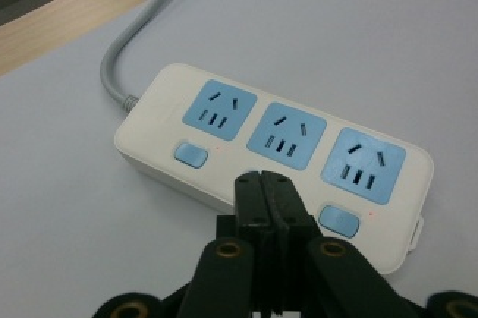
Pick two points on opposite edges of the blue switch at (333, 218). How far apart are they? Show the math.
Real size ≈ 1.8 cm
Opposite edges: (321, 212), (356, 230)
Size in the image = √((356 - 321)² + (230 - 212)²) = 39 px
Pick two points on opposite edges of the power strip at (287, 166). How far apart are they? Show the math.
Real size ≈ 16.5 cm
Opposite edges: (134, 108), (421, 218)
Size in the image = √((421 - 134)² + (218 - 108)²) = 307 px
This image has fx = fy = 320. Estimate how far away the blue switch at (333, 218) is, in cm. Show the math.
Distance = focal length · real size / size in the image = 320 · 1.8 / 39 = 14.8 cm
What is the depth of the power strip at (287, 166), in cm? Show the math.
Distance = focal length · real size / size in the image = 320 · 16.5 / 307 = 17.2 cm
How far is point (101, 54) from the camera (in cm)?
25.4
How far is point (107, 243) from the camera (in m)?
0.19
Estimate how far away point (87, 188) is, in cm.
20.6
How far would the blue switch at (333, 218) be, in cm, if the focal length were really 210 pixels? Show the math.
Distance = focal length · real size / size in the image = 210 · 1.8 / 39 = 9.7 cm
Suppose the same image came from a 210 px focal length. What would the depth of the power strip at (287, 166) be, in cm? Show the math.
Distance = focal length · real size / size in the image = 210 · 16.5 / 307 = 11.3 cm
